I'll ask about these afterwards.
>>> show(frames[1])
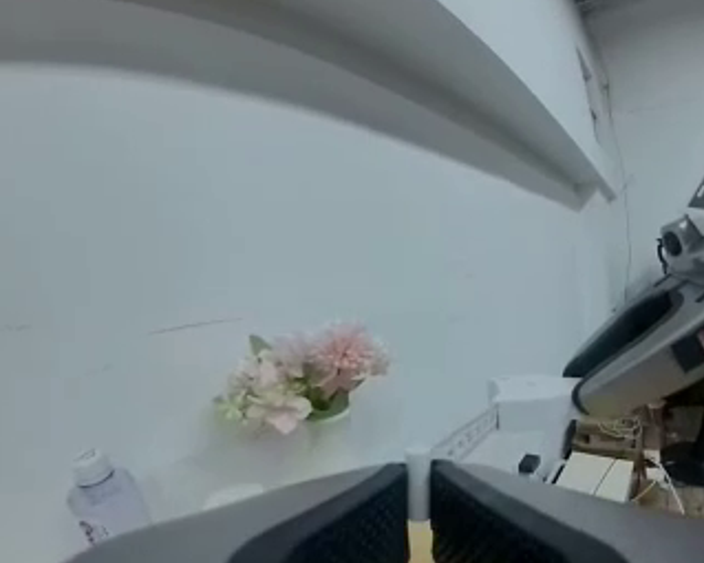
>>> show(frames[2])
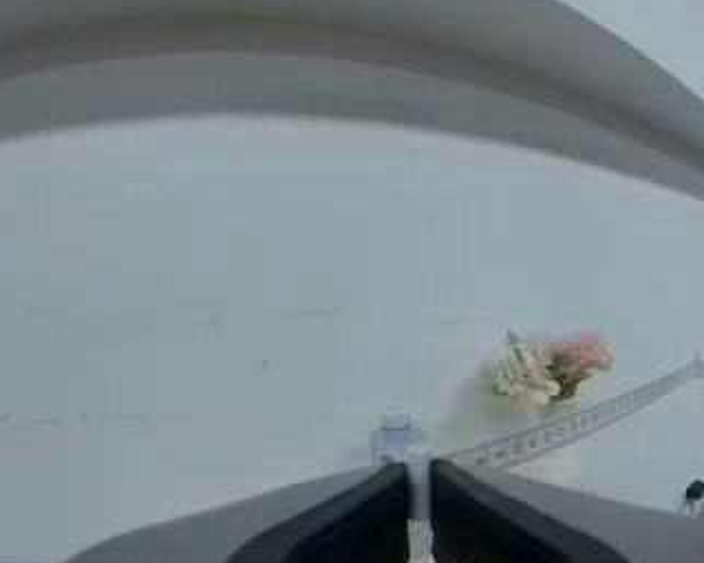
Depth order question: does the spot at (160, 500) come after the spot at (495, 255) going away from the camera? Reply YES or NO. NO
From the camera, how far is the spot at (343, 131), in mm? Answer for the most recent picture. 424mm
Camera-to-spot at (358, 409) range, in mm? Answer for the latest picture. 399mm
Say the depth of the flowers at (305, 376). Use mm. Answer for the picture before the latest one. 296mm
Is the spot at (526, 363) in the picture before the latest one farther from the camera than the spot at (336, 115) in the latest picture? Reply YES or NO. YES
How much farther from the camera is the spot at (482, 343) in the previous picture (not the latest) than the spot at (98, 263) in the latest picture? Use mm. 399mm
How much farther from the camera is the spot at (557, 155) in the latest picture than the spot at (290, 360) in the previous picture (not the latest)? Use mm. 212mm
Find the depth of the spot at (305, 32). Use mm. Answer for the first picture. 464mm
